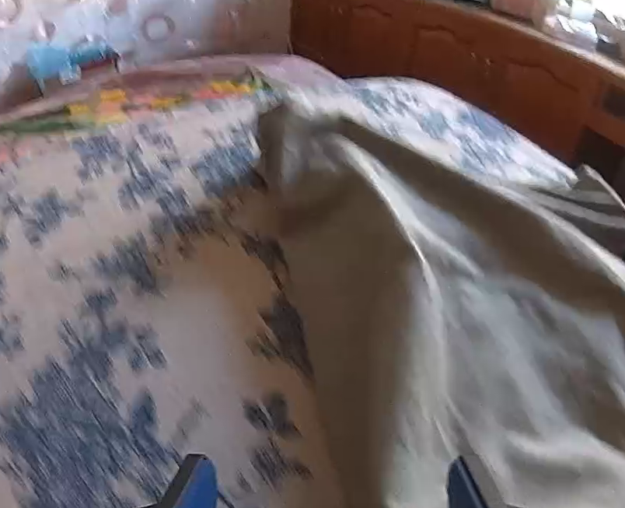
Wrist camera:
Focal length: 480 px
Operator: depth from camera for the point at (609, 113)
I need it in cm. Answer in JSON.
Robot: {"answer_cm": 108.7}
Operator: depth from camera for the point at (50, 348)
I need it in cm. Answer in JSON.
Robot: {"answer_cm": 17.0}
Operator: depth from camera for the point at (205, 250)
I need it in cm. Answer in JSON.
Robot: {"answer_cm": 22.0}
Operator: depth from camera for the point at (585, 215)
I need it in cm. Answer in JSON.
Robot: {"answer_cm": 24.9}
